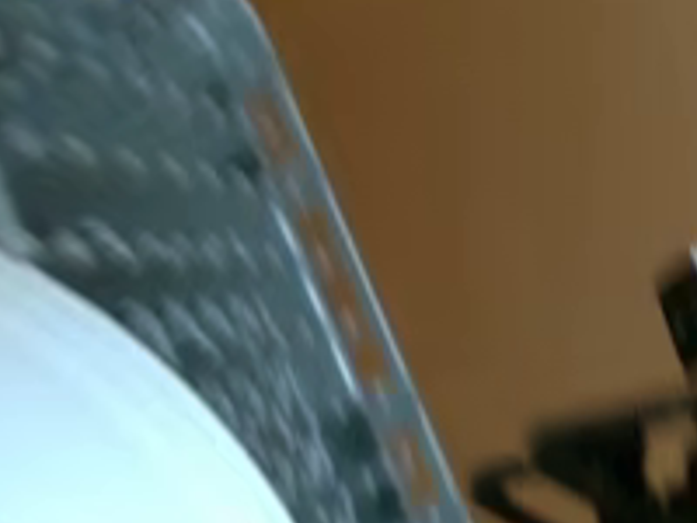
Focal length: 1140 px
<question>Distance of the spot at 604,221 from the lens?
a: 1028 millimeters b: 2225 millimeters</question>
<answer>a</answer>
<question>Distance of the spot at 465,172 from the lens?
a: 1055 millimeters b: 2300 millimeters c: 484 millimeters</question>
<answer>a</answer>
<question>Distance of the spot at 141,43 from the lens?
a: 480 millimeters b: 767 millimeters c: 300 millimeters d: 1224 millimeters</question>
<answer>b</answer>
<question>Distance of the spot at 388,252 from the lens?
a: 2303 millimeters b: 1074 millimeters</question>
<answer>b</answer>
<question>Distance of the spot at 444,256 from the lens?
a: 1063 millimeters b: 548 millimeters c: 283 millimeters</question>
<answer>a</answer>
